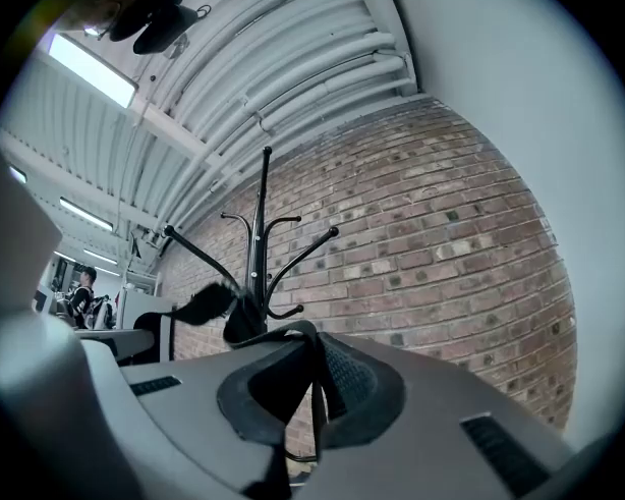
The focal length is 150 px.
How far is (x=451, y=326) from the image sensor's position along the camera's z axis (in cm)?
31.2

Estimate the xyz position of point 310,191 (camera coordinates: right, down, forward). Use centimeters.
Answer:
(-0.8, -30.4, 77.8)

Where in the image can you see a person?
(86, 289)

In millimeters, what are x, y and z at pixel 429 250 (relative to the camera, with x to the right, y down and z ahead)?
(368, -2, 417)

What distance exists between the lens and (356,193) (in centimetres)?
63.0

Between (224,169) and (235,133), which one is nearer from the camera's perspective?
(235,133)

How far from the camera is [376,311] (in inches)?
17.20

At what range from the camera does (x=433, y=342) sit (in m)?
0.322

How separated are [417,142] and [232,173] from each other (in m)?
1.354

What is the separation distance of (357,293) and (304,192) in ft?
1.903

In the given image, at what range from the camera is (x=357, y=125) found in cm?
81.7

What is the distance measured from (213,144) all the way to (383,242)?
1314 millimetres

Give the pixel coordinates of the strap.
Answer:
(314, 343)

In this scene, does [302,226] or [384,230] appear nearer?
[384,230]

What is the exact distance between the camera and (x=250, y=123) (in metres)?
0.878

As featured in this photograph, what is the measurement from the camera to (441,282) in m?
0.368

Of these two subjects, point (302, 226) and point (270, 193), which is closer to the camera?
point (302, 226)

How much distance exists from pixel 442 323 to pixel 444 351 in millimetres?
83

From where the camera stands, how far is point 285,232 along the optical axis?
2.490ft
